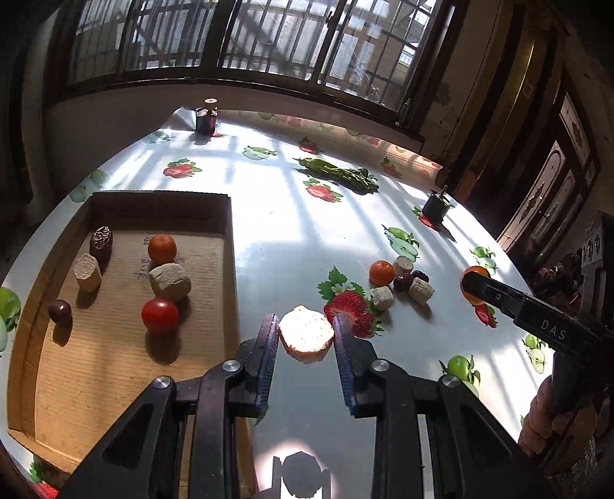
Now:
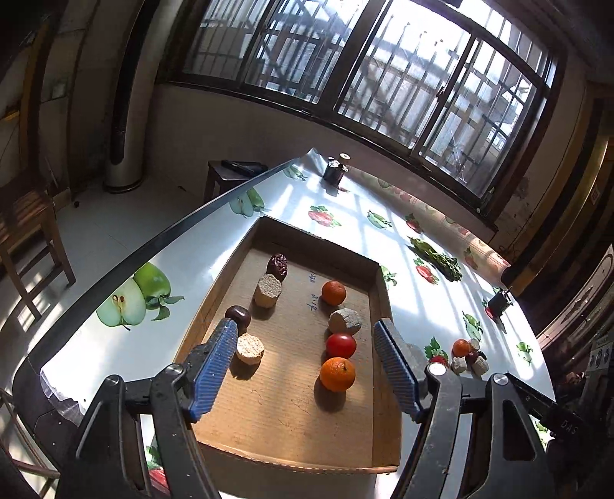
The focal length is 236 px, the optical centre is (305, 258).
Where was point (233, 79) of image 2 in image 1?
[113, 72]
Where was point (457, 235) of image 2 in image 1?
[368, 147]
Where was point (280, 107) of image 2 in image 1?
[163, 81]
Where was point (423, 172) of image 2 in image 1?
[326, 99]
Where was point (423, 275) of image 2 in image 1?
[317, 195]
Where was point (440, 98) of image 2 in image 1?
[330, 23]
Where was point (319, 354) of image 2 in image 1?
[143, 333]
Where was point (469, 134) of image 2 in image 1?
[370, 51]
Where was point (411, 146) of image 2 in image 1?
[307, 77]
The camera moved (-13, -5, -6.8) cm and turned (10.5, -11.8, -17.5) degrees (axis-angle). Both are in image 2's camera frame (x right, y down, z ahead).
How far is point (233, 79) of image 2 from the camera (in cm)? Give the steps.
Match in image 1: (113, 72)
Lens distortion: too large to triangulate
Depth by eye: about 120.5 cm
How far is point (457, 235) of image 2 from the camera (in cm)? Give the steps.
Match in image 1: (368, 147)
Lens distortion: too large to triangulate
Depth by eye: about 67.9 cm
